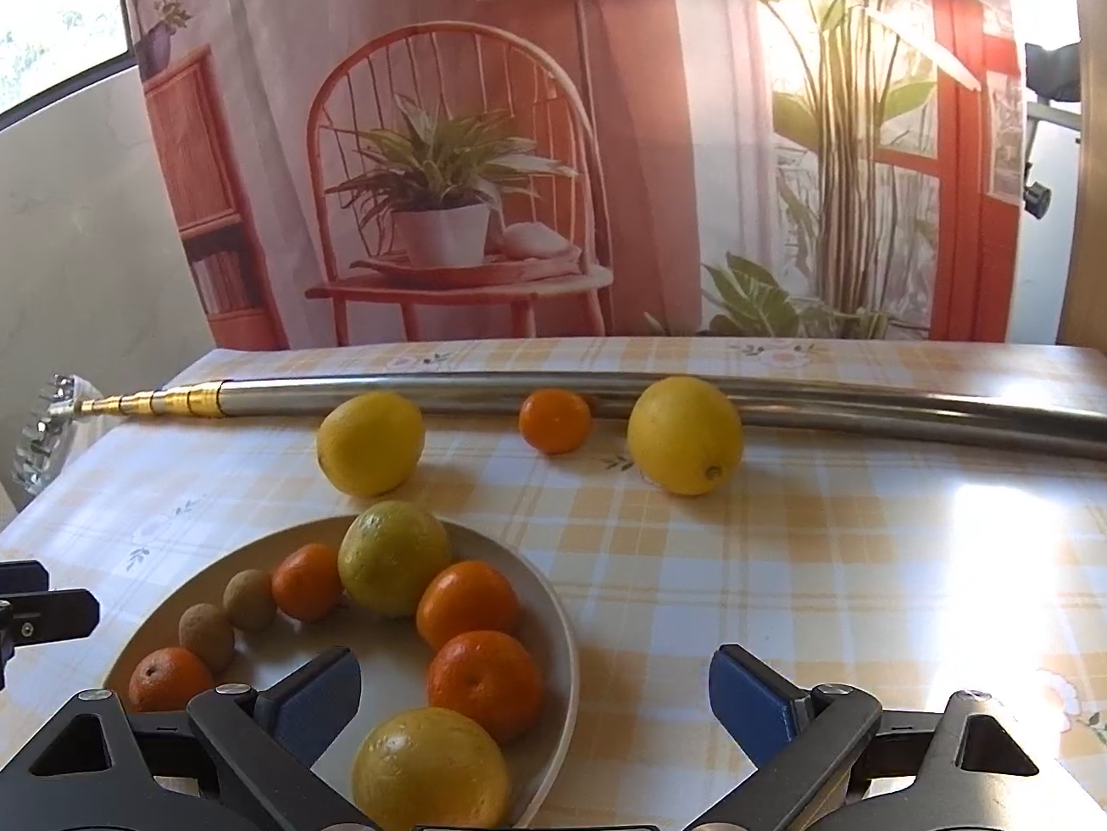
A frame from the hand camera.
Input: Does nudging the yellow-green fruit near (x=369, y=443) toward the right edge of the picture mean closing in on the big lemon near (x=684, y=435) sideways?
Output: yes
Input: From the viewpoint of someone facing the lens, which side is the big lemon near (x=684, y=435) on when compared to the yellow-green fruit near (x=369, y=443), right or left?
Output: left
